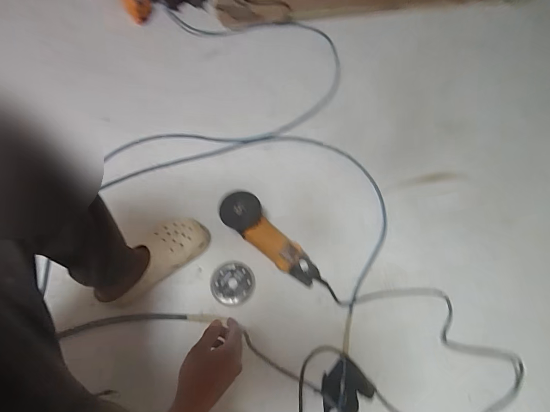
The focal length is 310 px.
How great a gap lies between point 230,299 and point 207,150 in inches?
15.81

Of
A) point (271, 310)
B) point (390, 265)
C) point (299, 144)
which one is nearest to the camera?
point (271, 310)

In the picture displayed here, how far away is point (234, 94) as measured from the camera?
1011 mm

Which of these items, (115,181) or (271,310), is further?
(115,181)

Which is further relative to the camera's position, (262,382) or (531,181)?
(531,181)

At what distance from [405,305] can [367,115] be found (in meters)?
0.576

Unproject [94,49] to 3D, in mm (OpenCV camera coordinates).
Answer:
(-645, -561, 1124)

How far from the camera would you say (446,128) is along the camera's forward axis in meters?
0.997

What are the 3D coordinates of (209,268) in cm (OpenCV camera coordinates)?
(-15.2, 14.6, 73.0)

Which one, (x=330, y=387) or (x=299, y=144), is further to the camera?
(x=299, y=144)

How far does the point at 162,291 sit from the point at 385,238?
54.5 centimetres

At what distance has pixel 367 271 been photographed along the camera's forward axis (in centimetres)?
74.0

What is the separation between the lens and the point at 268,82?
1.028m

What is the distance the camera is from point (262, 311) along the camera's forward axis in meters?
0.688

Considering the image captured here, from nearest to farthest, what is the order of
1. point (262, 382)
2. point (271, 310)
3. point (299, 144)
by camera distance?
point (262, 382)
point (271, 310)
point (299, 144)

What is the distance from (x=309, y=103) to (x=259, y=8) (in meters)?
0.450

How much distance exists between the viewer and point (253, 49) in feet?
3.482

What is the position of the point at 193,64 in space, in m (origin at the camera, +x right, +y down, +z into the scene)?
(-0.276, -0.478, 1.063)

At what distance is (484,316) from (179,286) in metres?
0.738

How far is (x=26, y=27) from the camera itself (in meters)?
1.171

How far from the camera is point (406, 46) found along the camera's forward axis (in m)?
0.964

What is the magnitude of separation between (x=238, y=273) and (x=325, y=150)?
39.9cm

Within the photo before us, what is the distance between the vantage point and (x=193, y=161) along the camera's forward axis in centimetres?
84.2
